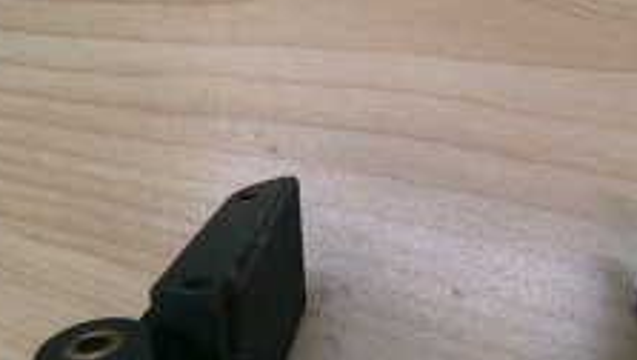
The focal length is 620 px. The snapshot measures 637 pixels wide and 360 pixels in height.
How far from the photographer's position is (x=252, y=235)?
0.07 m

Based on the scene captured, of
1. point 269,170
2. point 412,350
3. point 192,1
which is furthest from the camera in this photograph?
point 192,1

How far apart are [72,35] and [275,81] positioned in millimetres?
48

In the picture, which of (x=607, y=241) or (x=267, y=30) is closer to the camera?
(x=607, y=241)

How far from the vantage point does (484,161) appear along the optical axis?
116 mm

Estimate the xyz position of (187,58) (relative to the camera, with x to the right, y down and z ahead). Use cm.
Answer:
(-2.7, -2.6, 14.0)

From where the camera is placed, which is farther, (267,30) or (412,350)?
(267,30)

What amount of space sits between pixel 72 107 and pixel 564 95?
0.10m

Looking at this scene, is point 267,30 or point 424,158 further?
point 267,30

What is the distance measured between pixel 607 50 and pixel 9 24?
0.13 m

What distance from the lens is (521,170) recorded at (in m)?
0.11

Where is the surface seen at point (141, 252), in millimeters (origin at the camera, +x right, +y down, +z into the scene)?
(-31, 13, 116)

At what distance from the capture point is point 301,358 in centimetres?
10.2

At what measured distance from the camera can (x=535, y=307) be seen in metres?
0.10

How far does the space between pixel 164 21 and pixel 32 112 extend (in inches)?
1.31

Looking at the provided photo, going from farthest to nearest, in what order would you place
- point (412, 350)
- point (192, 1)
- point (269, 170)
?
point (192, 1) → point (269, 170) → point (412, 350)

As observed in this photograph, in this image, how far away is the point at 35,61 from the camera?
14.5 cm

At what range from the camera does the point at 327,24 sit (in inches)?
5.49

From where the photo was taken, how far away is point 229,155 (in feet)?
0.41

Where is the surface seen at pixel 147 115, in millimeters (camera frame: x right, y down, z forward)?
(-33, -13, 133)

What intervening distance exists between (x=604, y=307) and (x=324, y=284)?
48mm

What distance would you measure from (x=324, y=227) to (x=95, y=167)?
0.05 meters

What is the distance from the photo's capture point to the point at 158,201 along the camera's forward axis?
0.12m
